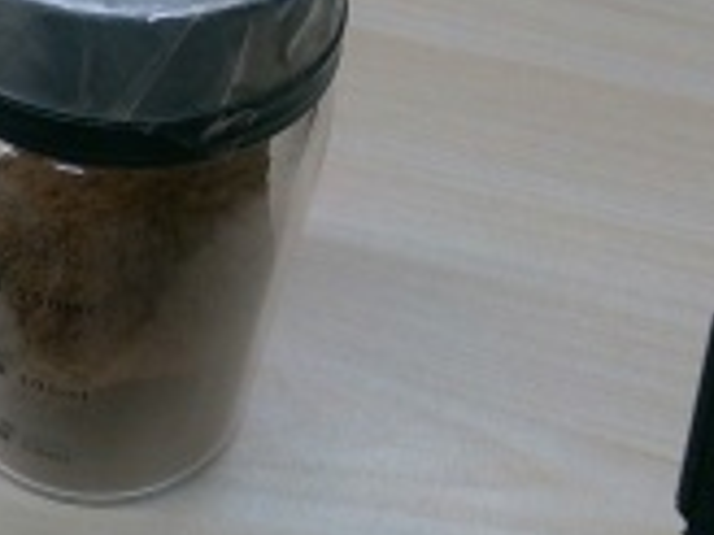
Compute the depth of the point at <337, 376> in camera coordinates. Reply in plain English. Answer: Roughly 0.189 m.
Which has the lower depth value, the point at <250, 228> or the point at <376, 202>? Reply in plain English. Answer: the point at <250, 228>
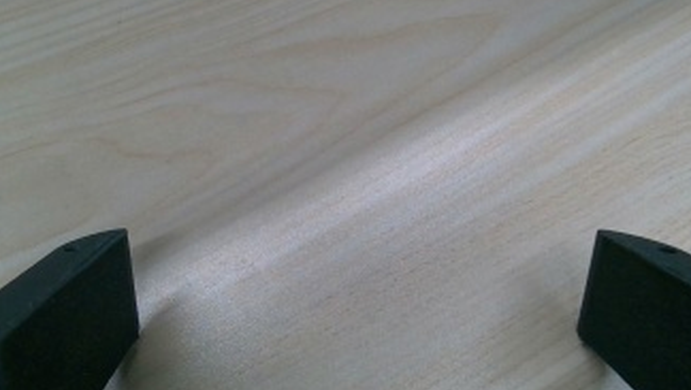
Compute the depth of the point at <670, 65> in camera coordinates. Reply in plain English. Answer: Roughly 0.185 m.
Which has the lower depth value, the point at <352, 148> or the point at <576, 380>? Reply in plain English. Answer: the point at <576, 380>
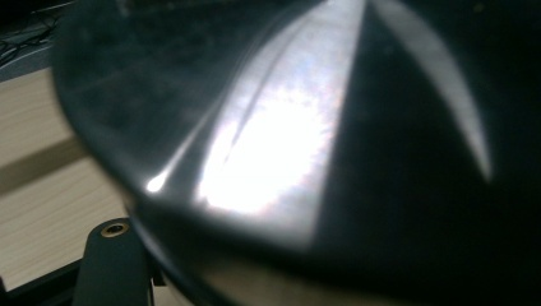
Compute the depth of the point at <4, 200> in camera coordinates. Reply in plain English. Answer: Roughly 0.253 m.
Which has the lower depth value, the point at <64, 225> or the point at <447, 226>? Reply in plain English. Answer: the point at <447, 226>
